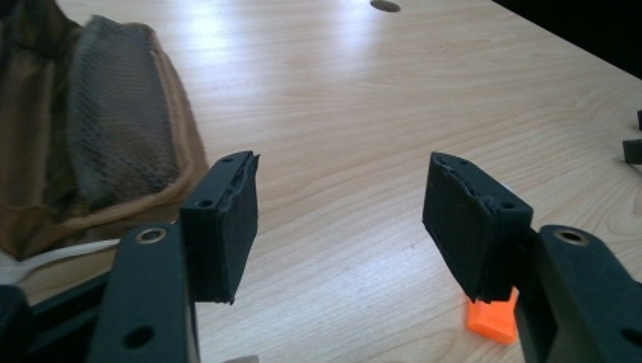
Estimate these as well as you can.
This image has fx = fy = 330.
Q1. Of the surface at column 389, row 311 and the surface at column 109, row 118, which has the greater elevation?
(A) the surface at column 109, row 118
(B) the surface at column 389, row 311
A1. (A)

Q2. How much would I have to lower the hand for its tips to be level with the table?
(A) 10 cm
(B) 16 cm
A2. (A)

